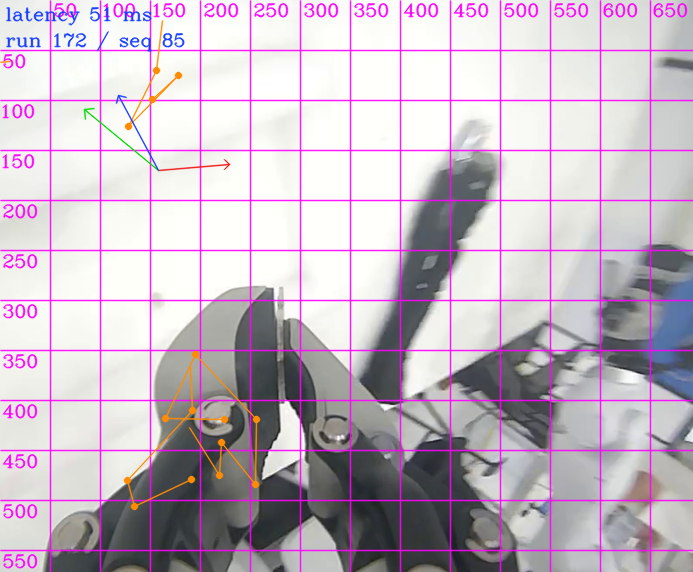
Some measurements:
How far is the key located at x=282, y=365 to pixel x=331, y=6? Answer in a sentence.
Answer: A straight line from the key located at x=282, y=365 to pixel x=331, y=6 would be 0.226 metres long.
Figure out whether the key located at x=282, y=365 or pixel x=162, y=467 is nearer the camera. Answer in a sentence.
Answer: Depth-wise, of pixel x=162, y=467 and the key located at x=282, y=365, the nearer is pixel x=162, y=467.
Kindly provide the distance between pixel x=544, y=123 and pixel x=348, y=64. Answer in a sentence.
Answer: The distance from pixel x=544, y=123 to pixel x=348, y=64 is 0.291 metres.
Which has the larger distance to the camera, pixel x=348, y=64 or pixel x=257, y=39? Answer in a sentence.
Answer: Comparing pixel x=348, y=64 with pixel x=257, y=39, the object at greater depth is pixel x=348, y=64.
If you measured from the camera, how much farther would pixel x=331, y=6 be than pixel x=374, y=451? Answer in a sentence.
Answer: In this image, pixel x=331, y=6 is behind pixel x=374, y=451 by roughly 0.167 metres.
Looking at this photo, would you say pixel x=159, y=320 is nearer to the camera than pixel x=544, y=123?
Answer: yes
